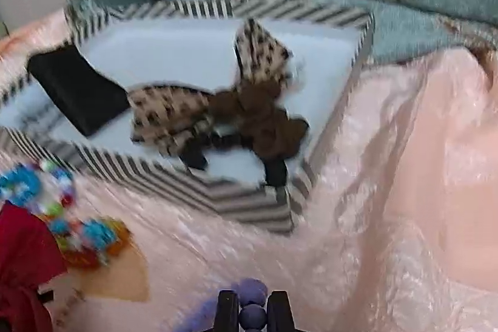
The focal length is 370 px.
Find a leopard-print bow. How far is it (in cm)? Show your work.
Location: (171, 116)
Opposite edges: (132, 121), (286, 84)
Size in pixels = √((286 − 132)² + (121 − 84)²) = 158 px
Real size ≈ 10.4 cm
Depth = focal length × real size / size in pixels = 370 × 10.4 / 158 = 24.4 cm
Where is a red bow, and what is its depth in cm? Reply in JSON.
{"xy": [20, 258], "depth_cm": 14.3}
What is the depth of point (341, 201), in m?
0.208
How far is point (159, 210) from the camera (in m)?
0.225
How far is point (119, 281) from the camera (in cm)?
19.3
